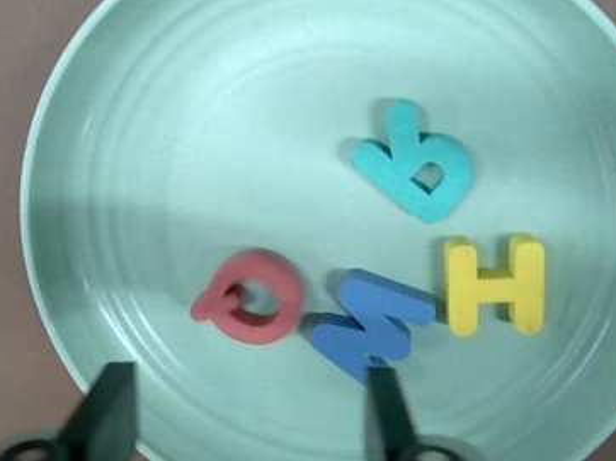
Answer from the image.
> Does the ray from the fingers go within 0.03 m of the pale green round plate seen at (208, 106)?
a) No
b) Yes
a)
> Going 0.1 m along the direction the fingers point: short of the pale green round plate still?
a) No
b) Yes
a)
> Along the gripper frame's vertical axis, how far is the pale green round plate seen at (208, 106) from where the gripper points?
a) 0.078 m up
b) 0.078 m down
a)
